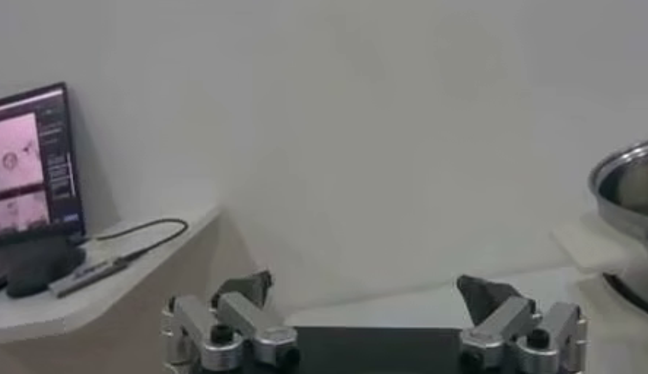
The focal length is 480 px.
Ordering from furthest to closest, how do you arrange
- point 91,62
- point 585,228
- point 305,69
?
point 91,62, point 305,69, point 585,228

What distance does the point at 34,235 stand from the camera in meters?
0.794

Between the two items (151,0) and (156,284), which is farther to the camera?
(156,284)

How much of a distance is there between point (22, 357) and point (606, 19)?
117.3 centimetres

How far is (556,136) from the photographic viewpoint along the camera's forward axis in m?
0.677

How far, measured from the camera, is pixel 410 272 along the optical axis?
0.767 metres

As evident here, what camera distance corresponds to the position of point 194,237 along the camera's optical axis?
2.725ft

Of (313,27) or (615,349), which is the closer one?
(615,349)

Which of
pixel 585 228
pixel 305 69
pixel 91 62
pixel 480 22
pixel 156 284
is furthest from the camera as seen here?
pixel 156 284

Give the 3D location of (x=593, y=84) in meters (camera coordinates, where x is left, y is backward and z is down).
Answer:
(-0.380, -0.650, -0.145)

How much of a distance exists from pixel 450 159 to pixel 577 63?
22.2 cm

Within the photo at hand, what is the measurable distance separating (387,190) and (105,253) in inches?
15.91

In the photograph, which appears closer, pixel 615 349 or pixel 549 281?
pixel 615 349

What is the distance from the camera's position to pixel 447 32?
0.675m

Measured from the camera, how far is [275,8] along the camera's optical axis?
0.717 metres

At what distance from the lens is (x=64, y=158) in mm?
793

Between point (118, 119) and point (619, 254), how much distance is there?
0.745 m

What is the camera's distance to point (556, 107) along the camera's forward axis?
66.8 centimetres

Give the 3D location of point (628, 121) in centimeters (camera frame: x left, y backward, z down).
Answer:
(-43.1, -65.1, -9.2)

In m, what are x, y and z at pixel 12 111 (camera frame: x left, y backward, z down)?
(0.517, -0.813, -0.125)

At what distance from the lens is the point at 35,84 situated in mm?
824

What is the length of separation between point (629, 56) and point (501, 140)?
0.205 metres

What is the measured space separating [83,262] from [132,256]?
0.256 feet
